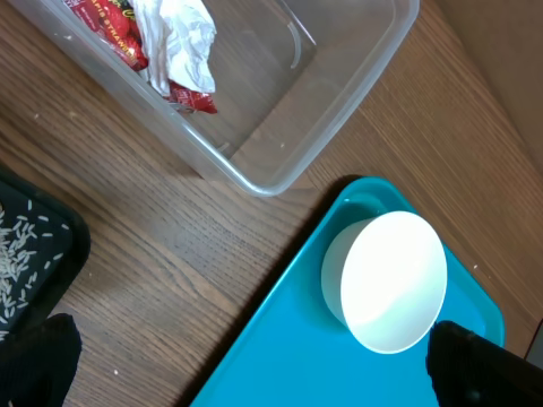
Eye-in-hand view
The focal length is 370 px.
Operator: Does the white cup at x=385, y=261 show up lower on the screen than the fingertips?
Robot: No
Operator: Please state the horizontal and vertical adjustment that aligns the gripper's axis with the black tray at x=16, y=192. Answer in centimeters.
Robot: 14.8 left; 2.1 down
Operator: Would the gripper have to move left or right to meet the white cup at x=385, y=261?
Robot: right
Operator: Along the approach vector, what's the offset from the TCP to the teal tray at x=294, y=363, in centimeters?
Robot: 15.8
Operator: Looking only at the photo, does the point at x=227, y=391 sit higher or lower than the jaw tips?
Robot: Lower
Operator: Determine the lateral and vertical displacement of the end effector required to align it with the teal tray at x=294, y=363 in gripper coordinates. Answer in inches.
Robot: 1.4 right; 7.7 down
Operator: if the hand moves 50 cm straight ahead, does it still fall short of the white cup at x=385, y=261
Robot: No
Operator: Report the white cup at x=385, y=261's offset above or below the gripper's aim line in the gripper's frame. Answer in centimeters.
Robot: 12.7 down
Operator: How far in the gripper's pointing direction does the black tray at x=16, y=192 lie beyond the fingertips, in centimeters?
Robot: 13.6
